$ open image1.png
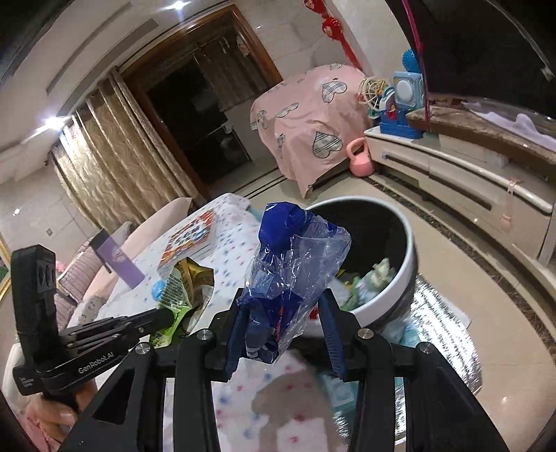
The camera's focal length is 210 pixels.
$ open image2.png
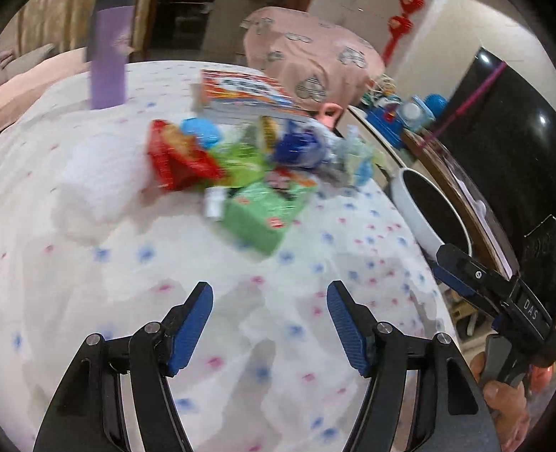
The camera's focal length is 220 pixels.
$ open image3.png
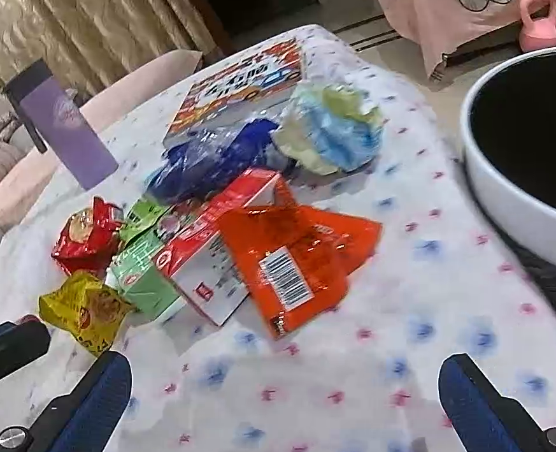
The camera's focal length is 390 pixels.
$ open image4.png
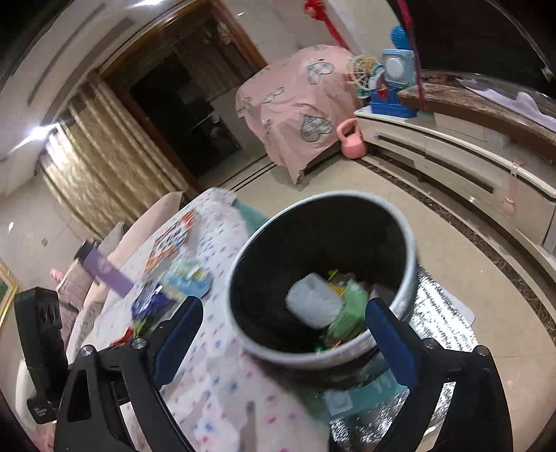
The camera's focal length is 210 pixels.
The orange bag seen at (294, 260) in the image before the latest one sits 191 mm from the camera.
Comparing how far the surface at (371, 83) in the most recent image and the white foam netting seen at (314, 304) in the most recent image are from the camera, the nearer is the white foam netting seen at (314, 304) in the most recent image.
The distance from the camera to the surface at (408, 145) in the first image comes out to 810 mm.
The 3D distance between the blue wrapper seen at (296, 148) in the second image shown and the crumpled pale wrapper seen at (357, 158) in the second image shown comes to 95 mm.
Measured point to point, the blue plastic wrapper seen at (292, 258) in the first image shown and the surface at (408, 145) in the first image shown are 1016 mm apart.
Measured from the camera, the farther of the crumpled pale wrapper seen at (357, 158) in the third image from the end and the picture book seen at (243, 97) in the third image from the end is the picture book.
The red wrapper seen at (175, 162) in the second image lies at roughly 149 mm from the camera.
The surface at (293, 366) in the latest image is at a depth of 145 mm.
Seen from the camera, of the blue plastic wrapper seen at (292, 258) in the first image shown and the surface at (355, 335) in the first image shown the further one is the blue plastic wrapper seen at (292, 258) in the first image shown.
